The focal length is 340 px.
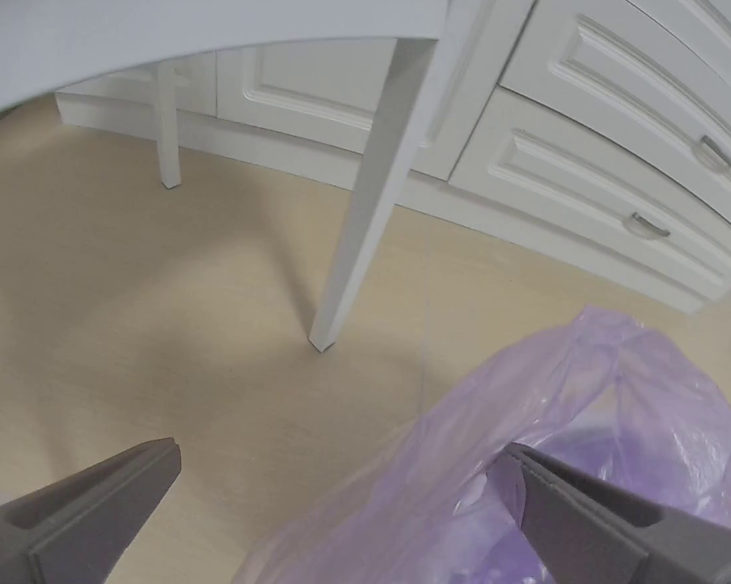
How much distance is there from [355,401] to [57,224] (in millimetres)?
516

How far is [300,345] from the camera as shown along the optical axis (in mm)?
412

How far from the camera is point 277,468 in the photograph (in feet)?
1.07

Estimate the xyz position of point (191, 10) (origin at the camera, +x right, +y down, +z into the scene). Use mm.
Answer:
(-40, -68, 60)

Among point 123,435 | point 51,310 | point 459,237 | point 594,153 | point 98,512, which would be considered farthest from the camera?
point 459,237

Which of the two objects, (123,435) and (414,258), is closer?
(123,435)

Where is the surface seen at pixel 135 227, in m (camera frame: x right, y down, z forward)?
(-0.343, -0.095, 0.439)

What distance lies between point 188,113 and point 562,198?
2.186 ft

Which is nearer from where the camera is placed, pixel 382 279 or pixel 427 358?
pixel 427 358

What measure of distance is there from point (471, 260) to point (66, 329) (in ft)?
2.03

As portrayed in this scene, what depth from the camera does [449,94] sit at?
1.441ft

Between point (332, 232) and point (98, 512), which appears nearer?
point (98, 512)

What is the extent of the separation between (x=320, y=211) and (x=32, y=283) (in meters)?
0.45

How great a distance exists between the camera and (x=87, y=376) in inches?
12.18

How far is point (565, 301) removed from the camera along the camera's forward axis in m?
0.60

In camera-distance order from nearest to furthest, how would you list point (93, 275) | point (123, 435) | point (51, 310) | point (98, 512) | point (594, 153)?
point (98, 512), point (123, 435), point (51, 310), point (93, 275), point (594, 153)

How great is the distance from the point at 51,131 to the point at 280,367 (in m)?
0.71

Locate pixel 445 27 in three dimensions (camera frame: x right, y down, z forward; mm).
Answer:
(42, -129, 140)

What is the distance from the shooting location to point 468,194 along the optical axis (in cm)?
58.0

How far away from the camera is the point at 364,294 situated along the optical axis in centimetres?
48.6

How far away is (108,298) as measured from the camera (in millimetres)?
367

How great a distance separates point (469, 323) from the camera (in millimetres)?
507

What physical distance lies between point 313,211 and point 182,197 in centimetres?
21.9
